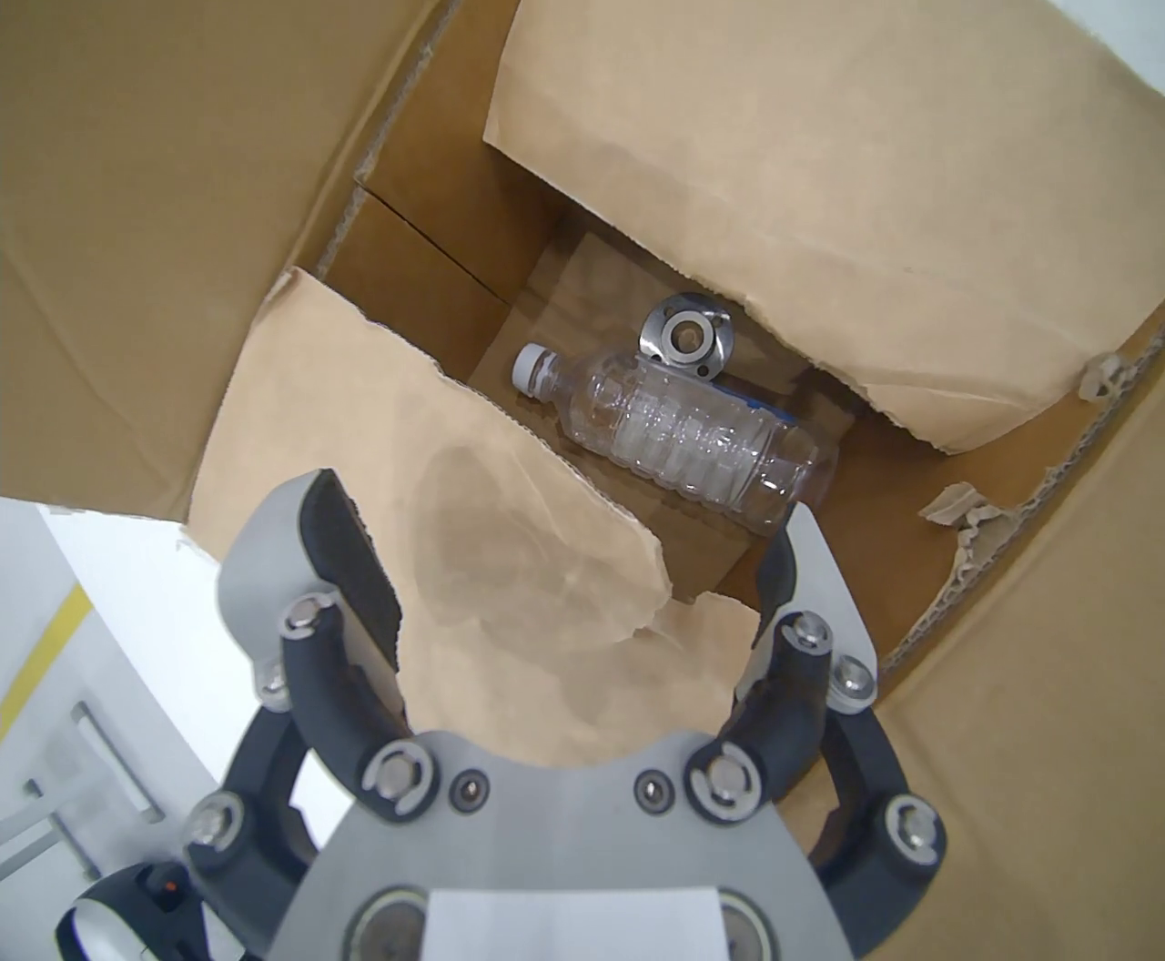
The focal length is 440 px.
Can u tell how long the plastic bottle is
[a] 40.1 centimeters
[b] 18.6 centimeters
[c] 8.7 centimeters
[d] 4.0 centimeters
b
Edge to edge, how wide is the plastic bottle?
[a] 6.1 centimeters
[b] 9.3 centimeters
[c] 14.3 centimeters
[d] 4.0 centimeters
a
Which is nearer to the camera, would you say: the pale matt cap or the cardboard at (x=932, y=195)?
[a] the cardboard
[b] the pale matt cap
a
